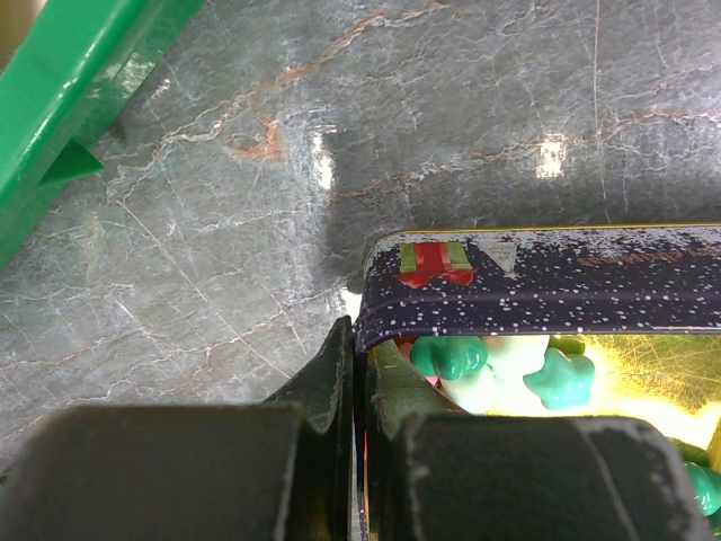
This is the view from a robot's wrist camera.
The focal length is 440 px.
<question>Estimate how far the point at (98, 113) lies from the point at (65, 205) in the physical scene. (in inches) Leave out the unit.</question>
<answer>2.1</answer>
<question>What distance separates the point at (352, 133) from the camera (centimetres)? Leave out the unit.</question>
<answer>14.2</answer>
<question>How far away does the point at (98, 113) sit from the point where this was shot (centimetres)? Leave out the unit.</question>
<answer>12.3</answer>
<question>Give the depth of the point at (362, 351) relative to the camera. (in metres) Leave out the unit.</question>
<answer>0.106</answer>
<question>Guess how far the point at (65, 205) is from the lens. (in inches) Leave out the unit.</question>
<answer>6.2</answer>
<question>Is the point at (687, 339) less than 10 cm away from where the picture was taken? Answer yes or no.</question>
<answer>no</answer>
